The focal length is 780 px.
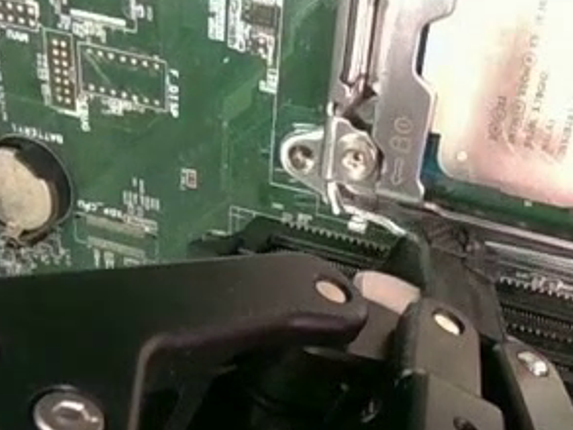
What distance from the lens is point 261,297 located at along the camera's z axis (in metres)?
0.101

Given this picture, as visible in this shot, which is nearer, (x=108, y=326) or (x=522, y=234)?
(x=108, y=326)

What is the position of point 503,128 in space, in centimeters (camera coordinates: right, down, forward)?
(3.8, -1.5, 13.5)

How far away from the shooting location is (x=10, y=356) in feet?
0.246

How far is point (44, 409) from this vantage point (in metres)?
0.070

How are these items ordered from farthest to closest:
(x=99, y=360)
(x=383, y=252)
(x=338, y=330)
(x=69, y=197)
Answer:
1. (x=69, y=197)
2. (x=383, y=252)
3. (x=338, y=330)
4. (x=99, y=360)

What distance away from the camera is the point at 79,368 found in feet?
0.252

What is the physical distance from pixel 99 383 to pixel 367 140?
85 mm

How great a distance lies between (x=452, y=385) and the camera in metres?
0.095

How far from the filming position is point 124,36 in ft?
0.543

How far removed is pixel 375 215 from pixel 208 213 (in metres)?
0.040

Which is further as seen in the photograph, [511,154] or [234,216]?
[234,216]

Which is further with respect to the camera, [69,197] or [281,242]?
[69,197]

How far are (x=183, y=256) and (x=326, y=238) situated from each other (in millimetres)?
37

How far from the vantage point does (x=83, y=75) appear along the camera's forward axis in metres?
0.173

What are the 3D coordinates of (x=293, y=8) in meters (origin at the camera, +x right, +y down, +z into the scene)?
(0.002, -0.037, 0.149)

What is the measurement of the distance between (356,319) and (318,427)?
1.6 centimetres

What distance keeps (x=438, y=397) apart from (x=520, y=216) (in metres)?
0.063

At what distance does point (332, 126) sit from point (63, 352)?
84mm

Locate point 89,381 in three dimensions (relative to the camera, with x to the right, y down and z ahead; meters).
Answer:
(-0.019, 0.016, 0.076)

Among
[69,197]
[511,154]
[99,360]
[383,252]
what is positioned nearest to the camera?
[99,360]

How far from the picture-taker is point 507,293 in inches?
6.07

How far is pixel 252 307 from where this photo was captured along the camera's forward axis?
0.098 metres
